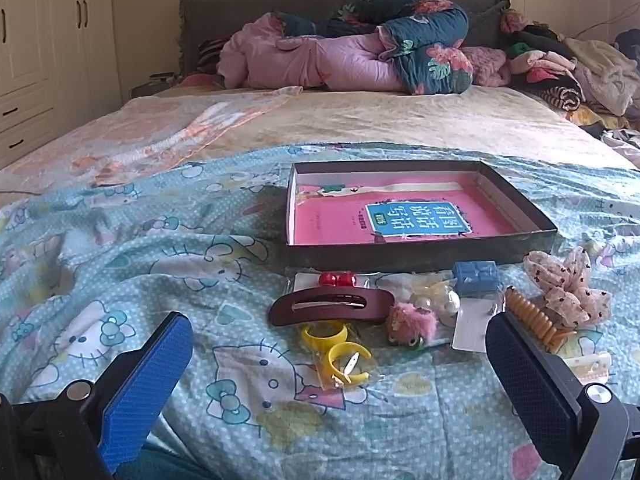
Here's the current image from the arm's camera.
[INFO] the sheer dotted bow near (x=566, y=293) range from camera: 27.4 centimeters
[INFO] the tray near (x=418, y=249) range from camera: 33.8 centimeters
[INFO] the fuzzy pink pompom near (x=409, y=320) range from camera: 26.5 centimeters
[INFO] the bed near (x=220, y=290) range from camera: 31.7 centimeters
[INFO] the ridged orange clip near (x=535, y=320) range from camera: 27.0 centimeters
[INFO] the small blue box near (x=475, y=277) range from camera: 30.8 centimeters
